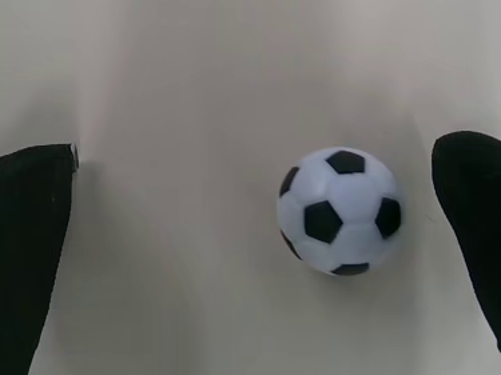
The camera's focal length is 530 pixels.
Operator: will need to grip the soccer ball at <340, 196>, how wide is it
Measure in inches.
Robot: 0.9 in or so.
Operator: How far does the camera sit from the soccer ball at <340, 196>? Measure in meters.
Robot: About 0.095 m from the camera.
